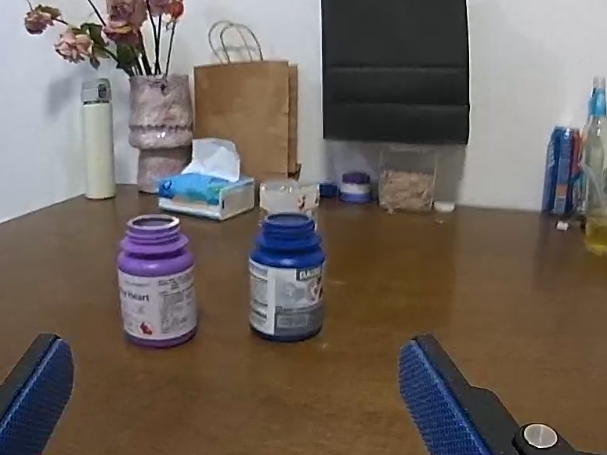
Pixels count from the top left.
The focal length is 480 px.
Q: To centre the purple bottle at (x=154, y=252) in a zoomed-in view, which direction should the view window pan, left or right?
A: left
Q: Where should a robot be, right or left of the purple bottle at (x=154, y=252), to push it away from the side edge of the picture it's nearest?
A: left
